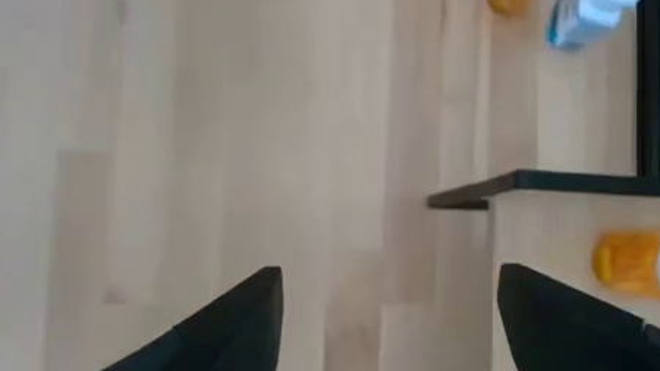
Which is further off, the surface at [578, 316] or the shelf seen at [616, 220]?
The shelf seen at [616, 220].
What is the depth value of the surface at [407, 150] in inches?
16.7 in.
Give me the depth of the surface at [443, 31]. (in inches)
17.2 in.
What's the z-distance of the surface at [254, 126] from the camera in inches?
16.6 in.
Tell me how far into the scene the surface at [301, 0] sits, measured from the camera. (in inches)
17.2 in.
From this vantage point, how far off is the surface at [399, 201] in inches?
16.5 in.
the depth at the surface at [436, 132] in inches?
16.8 in.
